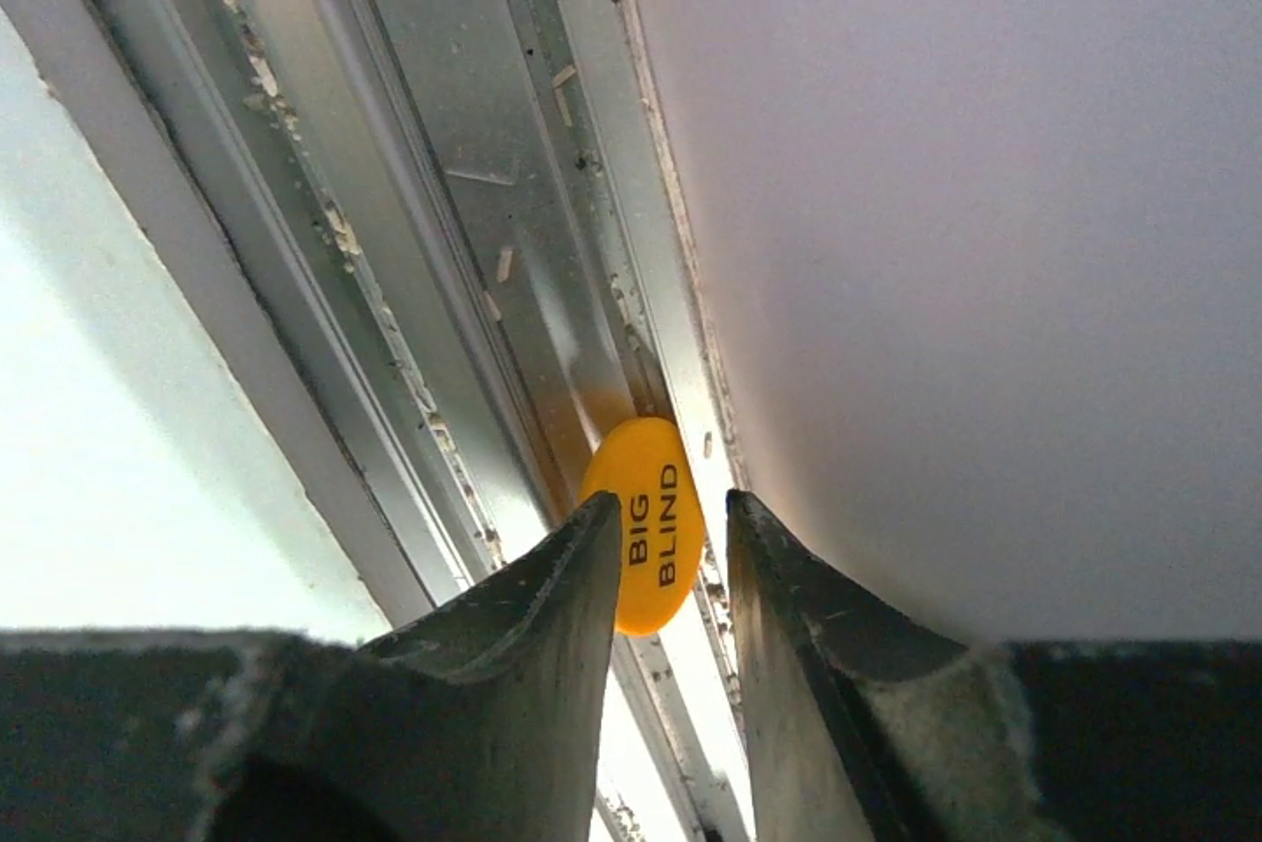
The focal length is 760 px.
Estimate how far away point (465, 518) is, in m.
0.145
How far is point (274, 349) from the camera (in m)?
0.112
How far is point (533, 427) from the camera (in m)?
0.157
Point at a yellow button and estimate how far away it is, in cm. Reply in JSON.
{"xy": [637, 469], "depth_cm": 16.5}
